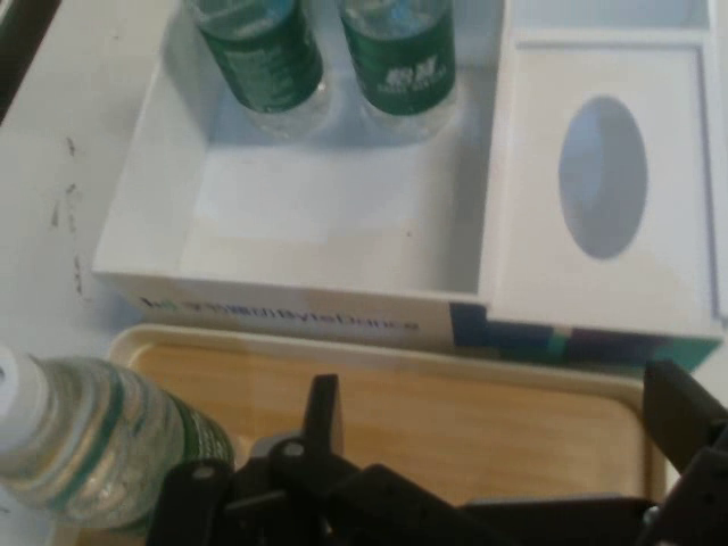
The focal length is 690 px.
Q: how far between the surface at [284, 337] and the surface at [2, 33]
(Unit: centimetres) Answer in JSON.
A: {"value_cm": 50.0}
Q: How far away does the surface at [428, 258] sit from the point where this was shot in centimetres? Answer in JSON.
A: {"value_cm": 40.4}
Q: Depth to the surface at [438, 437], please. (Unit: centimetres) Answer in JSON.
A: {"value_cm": 36.1}
